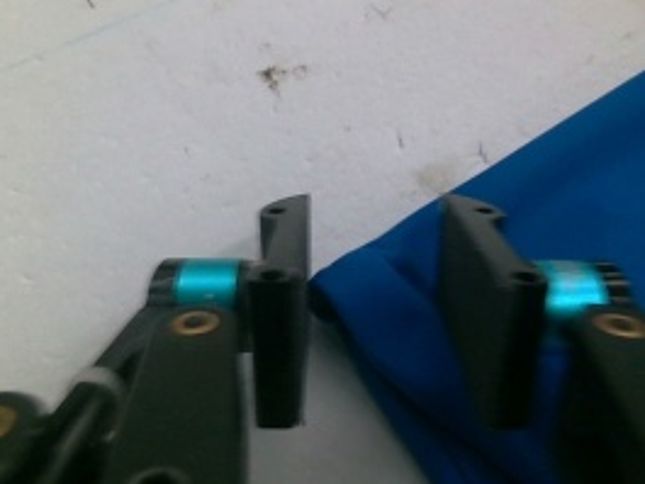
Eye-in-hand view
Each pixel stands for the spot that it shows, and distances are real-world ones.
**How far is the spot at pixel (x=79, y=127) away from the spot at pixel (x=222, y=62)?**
The distance of the spot at pixel (x=79, y=127) from the spot at pixel (x=222, y=62) is about 4.1cm.

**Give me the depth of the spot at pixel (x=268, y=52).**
The scene depth at the spot at pixel (x=268, y=52) is 14.6cm.

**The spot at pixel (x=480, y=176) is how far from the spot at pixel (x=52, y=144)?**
The vector from the spot at pixel (x=52, y=144) to the spot at pixel (x=480, y=176) has a length of 10.2cm.

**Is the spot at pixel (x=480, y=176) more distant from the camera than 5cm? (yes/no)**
yes

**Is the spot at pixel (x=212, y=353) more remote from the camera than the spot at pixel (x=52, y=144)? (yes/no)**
no

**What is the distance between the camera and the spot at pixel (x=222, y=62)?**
From the lens, the spot at pixel (x=222, y=62) is about 14.3cm away.

